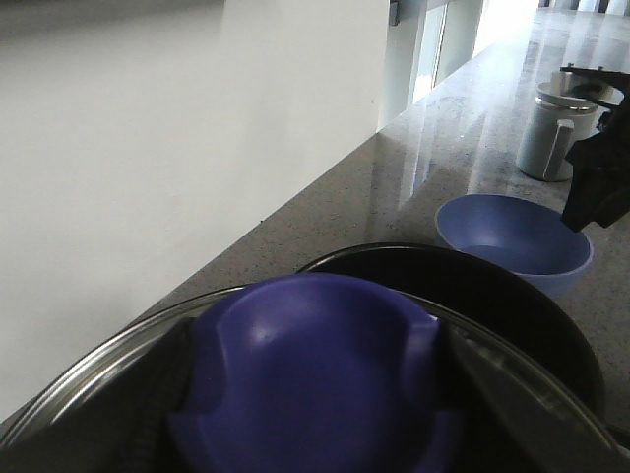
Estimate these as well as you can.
Find: distance between gripper tips and the blue lid knob seen at x=310, y=378. (in millimetres) Answer in a sentence.
The distance separating the blue lid knob seen at x=310, y=378 from the fingertips is 22 mm.
